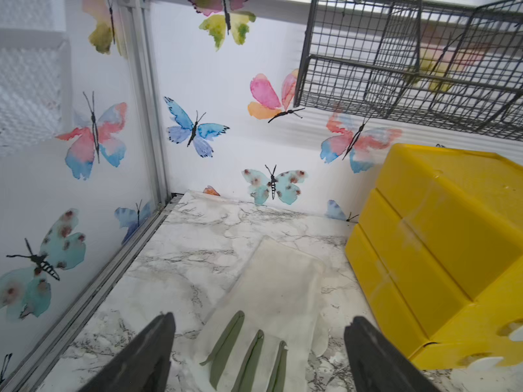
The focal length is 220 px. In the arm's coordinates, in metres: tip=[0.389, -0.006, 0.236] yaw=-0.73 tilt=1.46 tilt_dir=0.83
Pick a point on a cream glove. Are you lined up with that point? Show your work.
Cream glove: pixel (281, 288)
Spot straight below the gripper: below the image
Gap right in the image ≈ 0.066 m
Gap up in the image ≈ 0.180 m
Image right, in the arm's axes = (cos(yaw), sin(yaw)) = (cos(-0.73), sin(-0.73)) = (0.745, -0.667)
Image up, in the arm's axes = (-sin(yaw), cos(yaw)) = (0.667, 0.745)
Move = gap right × image right + gap up × image up = 0.066 × (0.745, -0.667) + 0.180 × (0.667, 0.745) = (0.169, 0.090) m
Goal = tip + move = (0.389, -0.006) + (0.169, 0.090) = (0.558, 0.084) m
Length of the move = √(0.169² + 0.090²) = 0.191 m
Lined up (within 0.02 m)? 0.191 ≥ 0.02, so no
